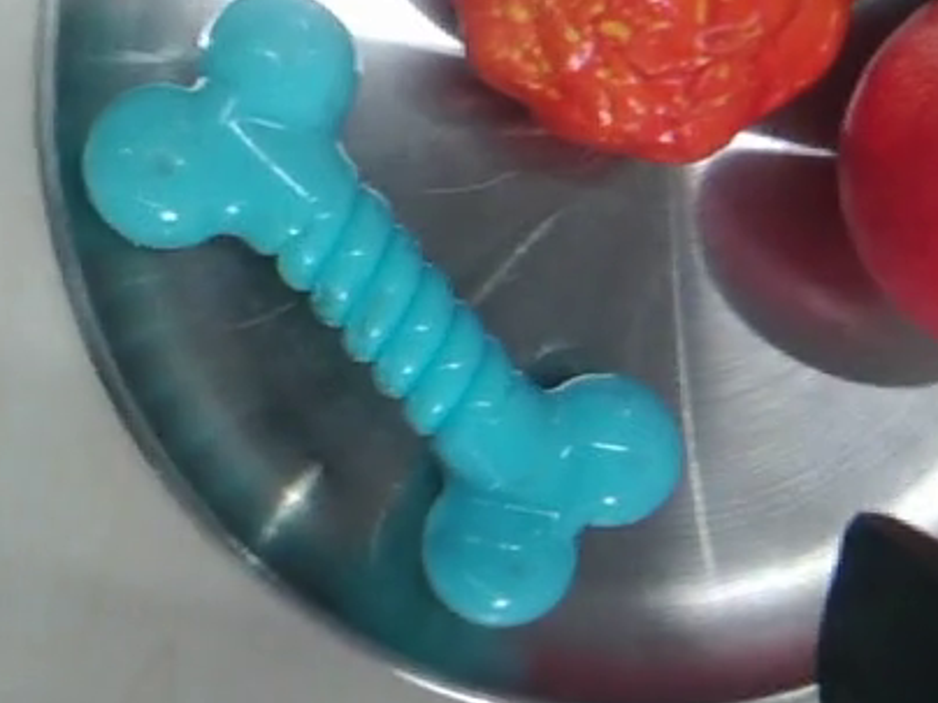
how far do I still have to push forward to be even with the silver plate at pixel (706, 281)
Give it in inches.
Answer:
about 5.5in
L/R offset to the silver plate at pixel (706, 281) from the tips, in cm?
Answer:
right 7.3cm
